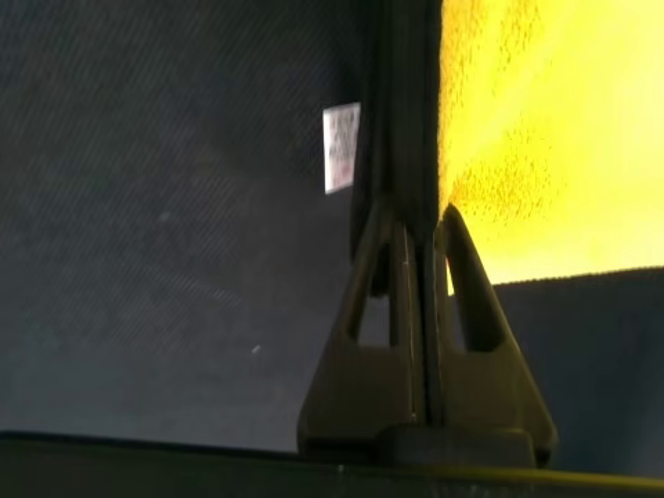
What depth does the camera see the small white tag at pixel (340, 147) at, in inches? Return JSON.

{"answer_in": 5.8}

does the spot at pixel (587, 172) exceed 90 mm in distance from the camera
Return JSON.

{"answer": true}

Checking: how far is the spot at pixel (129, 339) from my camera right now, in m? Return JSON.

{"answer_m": 0.192}

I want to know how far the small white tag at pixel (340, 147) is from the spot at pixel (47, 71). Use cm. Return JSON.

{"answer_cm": 8.9}

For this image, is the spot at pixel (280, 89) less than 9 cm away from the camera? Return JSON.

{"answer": false}

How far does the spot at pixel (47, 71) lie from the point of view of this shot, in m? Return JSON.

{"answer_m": 0.137}

